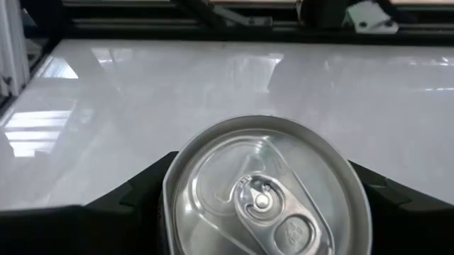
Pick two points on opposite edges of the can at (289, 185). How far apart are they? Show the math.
Actual size ≈ 6.1 cm
Endpoints: (163, 185), (361, 185)
Size in pixels = 361 - 163 = 198 px
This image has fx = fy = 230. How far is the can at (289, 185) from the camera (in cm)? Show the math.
Depth = focal length · actual size / size in pixels = 230 · 6.1 / 198 = 7.1 cm
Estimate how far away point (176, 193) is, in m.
0.074
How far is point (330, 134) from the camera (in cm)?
23.3
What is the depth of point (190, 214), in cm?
7.0
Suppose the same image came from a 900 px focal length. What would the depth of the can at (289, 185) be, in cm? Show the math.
Depth = focal length · actual size / size in pixels = 900 · 6.1 / 198 = 27.7 cm
